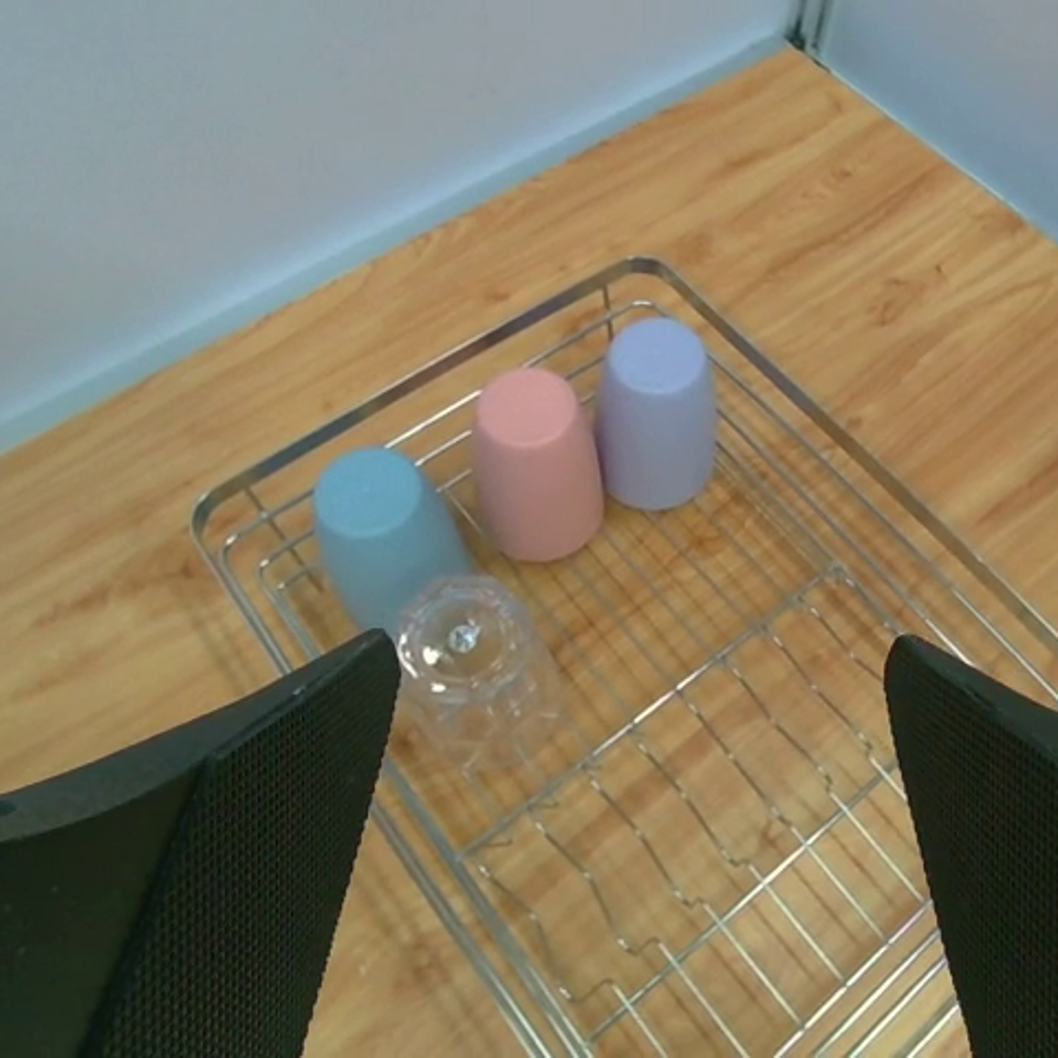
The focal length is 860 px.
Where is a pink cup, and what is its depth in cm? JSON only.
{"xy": [536, 457], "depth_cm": 43.7}
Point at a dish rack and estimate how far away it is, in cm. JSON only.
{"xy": [693, 880], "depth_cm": 46.4}
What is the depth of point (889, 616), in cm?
54.0
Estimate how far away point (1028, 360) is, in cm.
64.0
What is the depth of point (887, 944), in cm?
45.2
